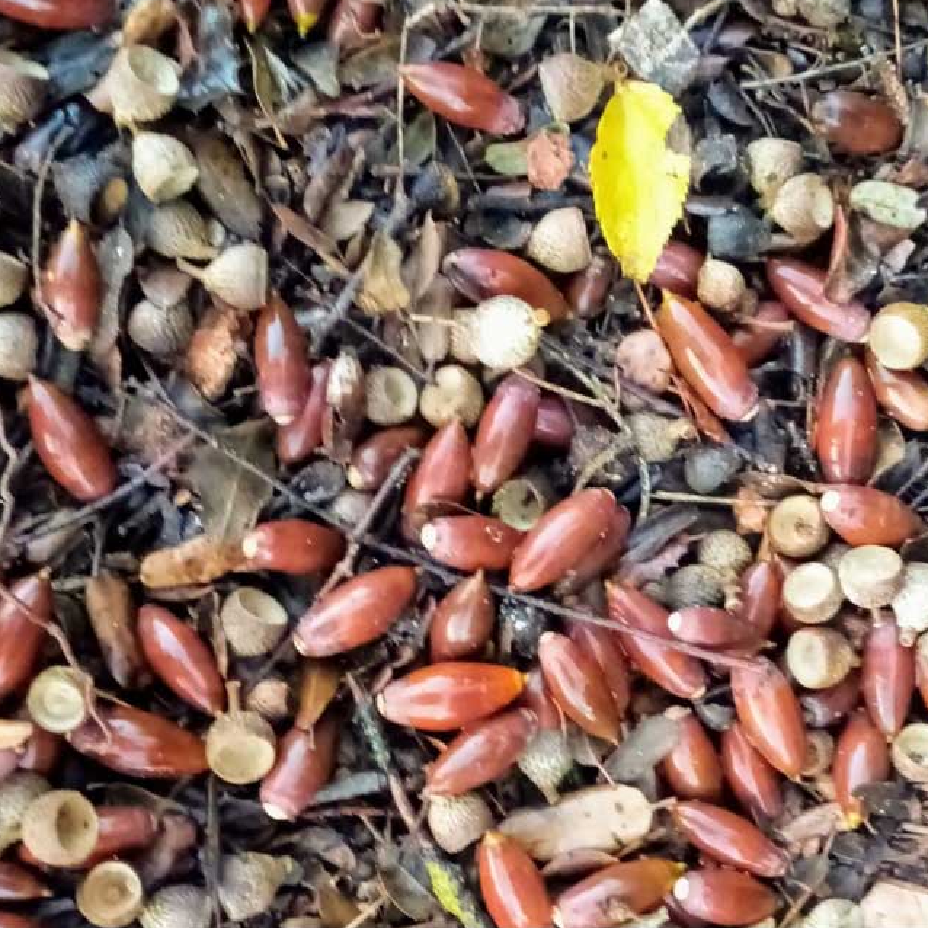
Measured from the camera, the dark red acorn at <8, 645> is 40.7 cm away.
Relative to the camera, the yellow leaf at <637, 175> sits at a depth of 43.7 cm.
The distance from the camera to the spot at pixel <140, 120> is 42.1 cm.
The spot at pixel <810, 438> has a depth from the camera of 43.8 cm.
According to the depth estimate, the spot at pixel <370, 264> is 43.1 cm from the camera.
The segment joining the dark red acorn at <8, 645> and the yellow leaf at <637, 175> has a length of 14.7 cm.
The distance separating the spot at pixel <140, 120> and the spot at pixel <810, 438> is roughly 14.2 cm.
